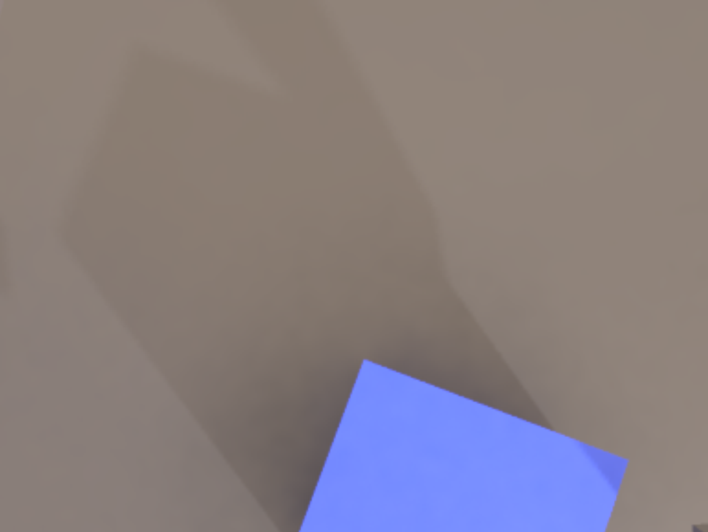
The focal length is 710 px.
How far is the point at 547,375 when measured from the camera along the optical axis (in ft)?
0.550

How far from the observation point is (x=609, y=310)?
0.169 meters

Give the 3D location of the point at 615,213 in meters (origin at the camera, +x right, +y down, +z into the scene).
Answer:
(0.063, -0.012, 0.172)

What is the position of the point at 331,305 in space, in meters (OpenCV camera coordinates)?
(-0.006, 0.010, 0.171)

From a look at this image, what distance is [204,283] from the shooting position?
17.3cm

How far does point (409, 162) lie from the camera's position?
0.176m

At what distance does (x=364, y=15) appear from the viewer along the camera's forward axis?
7.14 inches

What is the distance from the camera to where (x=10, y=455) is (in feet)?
0.553

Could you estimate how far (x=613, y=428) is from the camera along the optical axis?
0.165 m

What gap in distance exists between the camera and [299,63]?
180mm

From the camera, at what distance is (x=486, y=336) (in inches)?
6.66

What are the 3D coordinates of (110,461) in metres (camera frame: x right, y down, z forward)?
(-0.058, 0.046, 0.168)
